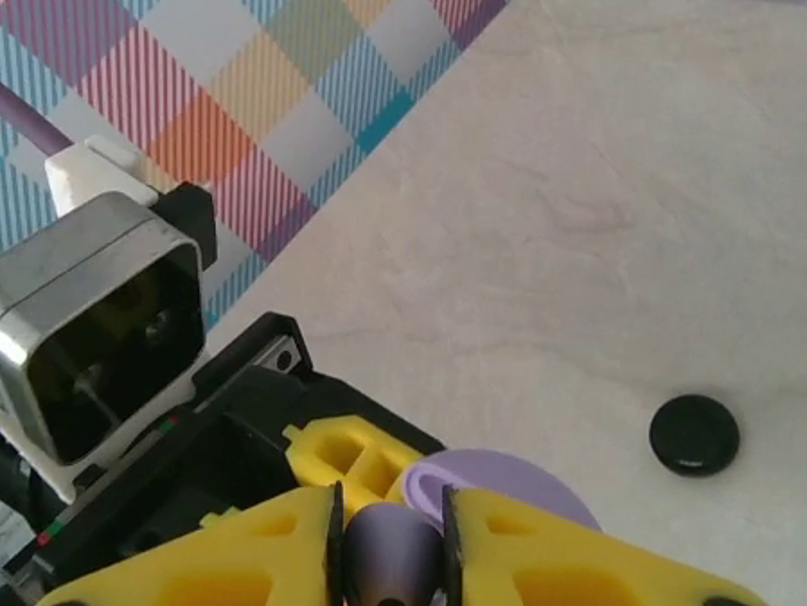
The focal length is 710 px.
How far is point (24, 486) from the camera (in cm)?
21.1
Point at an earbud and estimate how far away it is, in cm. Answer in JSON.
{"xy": [392, 549], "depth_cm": 8.1}
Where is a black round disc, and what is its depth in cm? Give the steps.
Location: (696, 437)
Edges: (694, 396), (694, 475)
Apparent span = 475 − 396 = 79 px
True span ≈ 4.6 cm
Distance = focal length × true span / apparent span = 710 × 4.6 / 79 = 41.3 cm
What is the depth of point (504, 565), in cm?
6.8
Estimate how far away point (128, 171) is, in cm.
16.5
